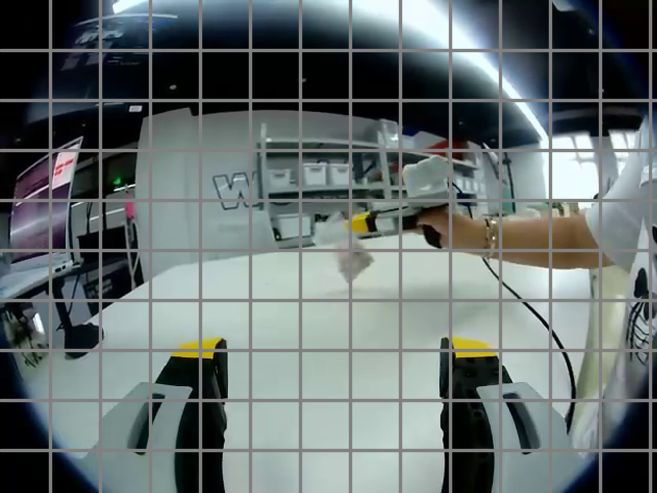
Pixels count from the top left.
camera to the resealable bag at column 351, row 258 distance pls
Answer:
0.39 metres
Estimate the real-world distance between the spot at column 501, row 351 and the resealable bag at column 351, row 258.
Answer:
0.29 metres
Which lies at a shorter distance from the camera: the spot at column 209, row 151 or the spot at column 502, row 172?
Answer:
the spot at column 502, row 172
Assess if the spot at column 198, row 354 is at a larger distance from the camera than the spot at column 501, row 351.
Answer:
no
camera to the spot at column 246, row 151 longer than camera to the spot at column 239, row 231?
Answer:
yes
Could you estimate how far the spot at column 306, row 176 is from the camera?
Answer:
2.38 metres
